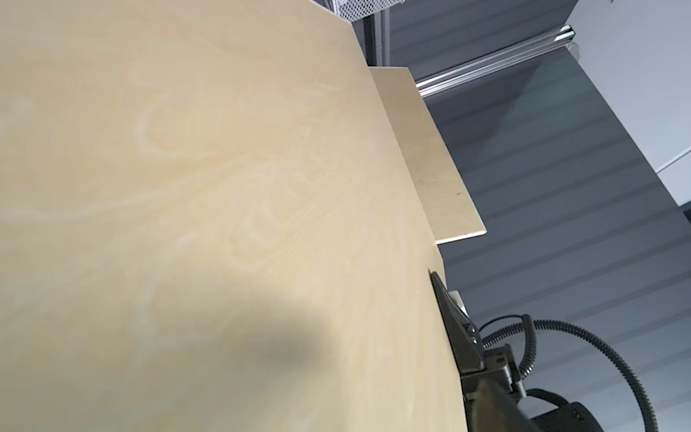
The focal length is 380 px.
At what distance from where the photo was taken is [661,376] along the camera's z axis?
2.337 ft

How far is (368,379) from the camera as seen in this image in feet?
0.427

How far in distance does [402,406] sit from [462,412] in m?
0.137

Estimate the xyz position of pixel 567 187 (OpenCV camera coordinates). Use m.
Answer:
(0.474, -0.059, 0.819)

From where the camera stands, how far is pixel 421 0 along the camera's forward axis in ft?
2.242

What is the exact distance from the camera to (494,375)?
304 millimetres

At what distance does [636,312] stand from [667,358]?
8.2 centimetres

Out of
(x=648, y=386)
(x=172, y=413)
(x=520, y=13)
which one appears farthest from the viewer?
(x=520, y=13)

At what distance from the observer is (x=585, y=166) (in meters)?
0.827

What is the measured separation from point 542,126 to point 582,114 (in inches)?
3.72

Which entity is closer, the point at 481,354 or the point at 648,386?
the point at 481,354

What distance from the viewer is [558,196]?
2.682 feet

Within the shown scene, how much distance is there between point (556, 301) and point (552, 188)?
0.221 meters

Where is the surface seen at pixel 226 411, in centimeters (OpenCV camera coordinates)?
(-2.3, 3.5, 7.5)

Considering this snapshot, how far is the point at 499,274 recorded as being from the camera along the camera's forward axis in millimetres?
789

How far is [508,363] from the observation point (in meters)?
0.313

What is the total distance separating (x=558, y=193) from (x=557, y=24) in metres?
0.393

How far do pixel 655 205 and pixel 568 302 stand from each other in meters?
0.270

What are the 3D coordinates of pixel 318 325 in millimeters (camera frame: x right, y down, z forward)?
(-8, 28, 109)

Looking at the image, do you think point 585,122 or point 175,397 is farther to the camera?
point 585,122

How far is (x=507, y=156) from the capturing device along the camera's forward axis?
85.4cm

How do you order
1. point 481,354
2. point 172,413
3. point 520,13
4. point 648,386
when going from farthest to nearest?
point 520,13 > point 648,386 > point 481,354 > point 172,413
